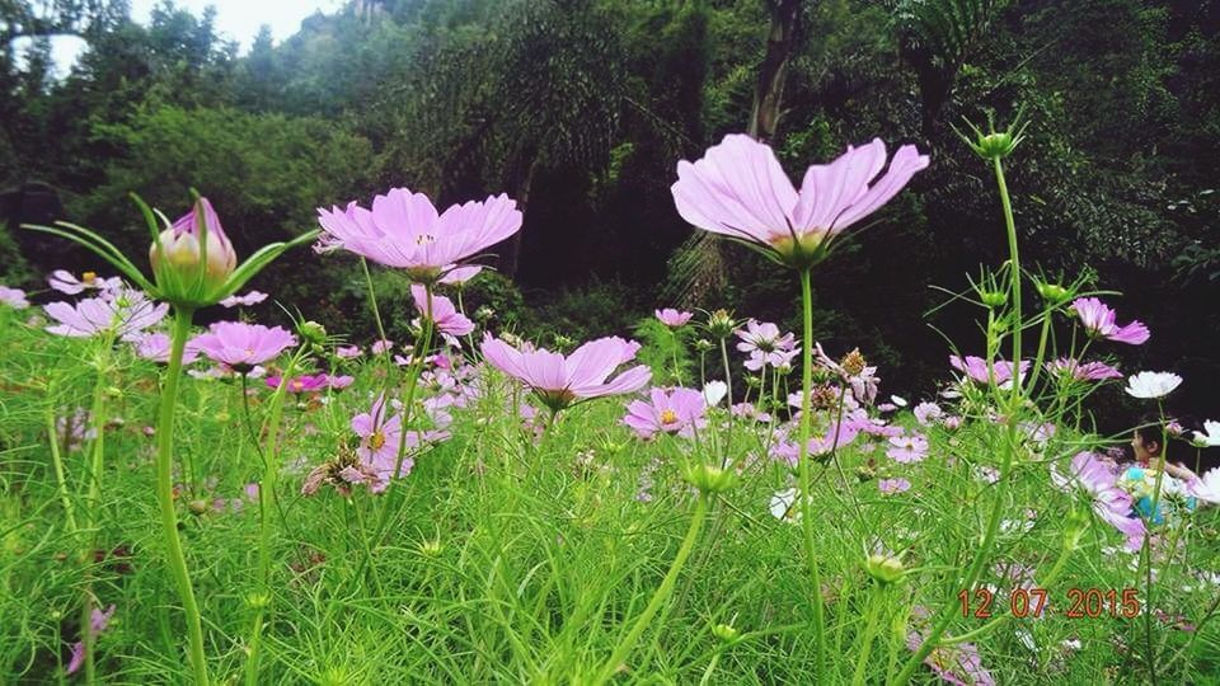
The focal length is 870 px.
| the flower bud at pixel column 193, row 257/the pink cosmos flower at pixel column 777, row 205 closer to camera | The flower bud. |
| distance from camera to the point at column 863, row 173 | 226 mm. |
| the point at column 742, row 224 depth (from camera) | 237 mm. |
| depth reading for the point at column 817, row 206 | 227 mm. |
